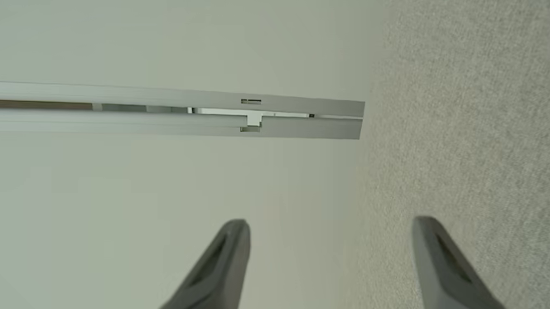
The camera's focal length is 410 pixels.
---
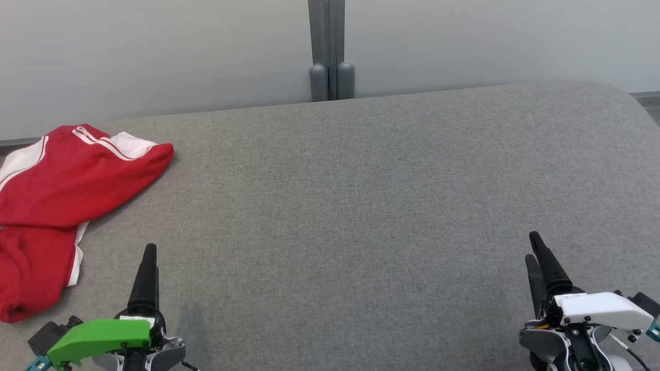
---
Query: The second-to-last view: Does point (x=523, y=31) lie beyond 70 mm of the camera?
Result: Yes.
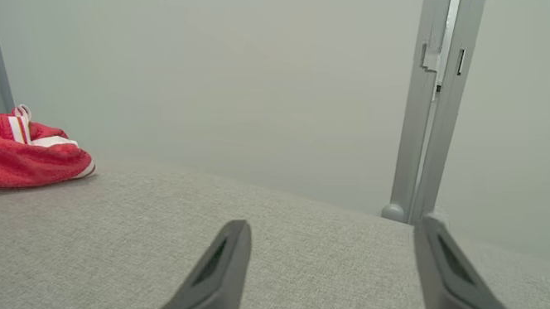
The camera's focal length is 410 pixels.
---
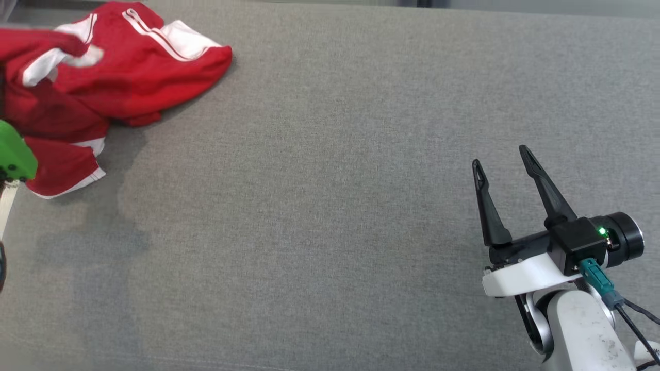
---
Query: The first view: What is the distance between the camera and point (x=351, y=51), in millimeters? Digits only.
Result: 717
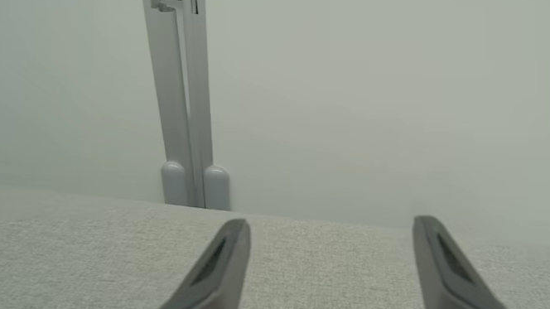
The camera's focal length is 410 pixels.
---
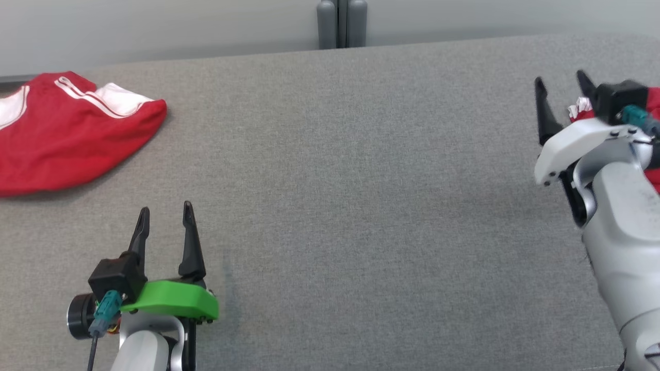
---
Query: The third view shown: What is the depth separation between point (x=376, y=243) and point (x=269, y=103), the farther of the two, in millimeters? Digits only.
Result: 399
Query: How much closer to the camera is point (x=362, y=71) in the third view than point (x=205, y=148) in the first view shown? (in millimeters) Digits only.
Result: 140
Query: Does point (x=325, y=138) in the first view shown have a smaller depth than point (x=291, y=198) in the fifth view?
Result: No.
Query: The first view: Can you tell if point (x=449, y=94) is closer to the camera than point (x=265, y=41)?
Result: Yes.
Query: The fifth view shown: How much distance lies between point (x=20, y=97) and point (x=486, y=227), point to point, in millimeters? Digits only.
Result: 761
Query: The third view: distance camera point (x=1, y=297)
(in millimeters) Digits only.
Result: 267
